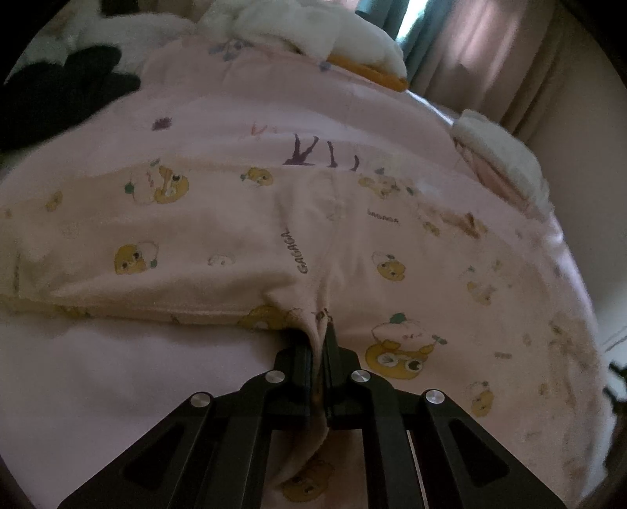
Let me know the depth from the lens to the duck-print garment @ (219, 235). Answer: 4.9 inches from the camera.
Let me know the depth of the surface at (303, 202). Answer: 6.5 inches from the camera.
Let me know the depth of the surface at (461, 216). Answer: 9.8 inches from the camera.
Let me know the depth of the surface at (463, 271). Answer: 7.0 inches from the camera.
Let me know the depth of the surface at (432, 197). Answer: 10.0 inches from the camera.
